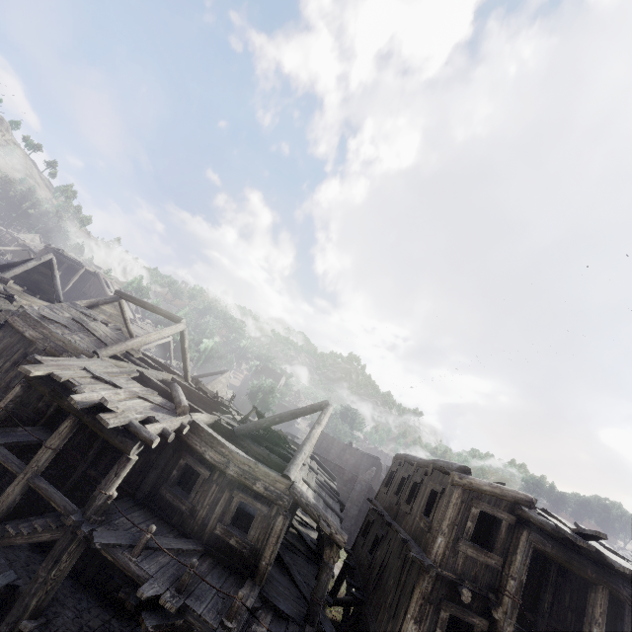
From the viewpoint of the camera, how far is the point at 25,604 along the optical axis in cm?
811

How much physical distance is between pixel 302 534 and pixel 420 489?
7.04 meters

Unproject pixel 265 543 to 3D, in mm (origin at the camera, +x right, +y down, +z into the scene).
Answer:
(-1663, 7445, 10336)

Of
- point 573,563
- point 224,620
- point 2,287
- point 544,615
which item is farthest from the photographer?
point 2,287

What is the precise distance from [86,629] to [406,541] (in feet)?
32.0

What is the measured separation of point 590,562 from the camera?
916 centimetres

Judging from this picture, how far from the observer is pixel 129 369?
1292 cm

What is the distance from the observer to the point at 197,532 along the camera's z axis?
1052 centimetres

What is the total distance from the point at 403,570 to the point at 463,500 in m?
3.20

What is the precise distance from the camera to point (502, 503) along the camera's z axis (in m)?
9.88

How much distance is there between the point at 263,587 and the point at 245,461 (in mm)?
3712

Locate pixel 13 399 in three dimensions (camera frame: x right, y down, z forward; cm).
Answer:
(-972, 268, 1015)

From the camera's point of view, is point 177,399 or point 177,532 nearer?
point 177,532

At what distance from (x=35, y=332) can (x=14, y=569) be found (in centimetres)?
840

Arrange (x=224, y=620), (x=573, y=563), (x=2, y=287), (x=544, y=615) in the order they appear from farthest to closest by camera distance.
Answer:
(x=2, y=287) → (x=544, y=615) → (x=573, y=563) → (x=224, y=620)

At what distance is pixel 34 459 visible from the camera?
369 inches

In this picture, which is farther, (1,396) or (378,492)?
(378,492)

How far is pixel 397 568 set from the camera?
10.9 meters

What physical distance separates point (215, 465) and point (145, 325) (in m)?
35.4

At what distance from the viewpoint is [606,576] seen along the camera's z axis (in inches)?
354

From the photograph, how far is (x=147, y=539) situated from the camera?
8.61 m

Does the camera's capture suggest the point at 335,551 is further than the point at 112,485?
Yes

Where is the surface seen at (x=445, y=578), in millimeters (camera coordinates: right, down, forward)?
(3772, 7616, 9180)
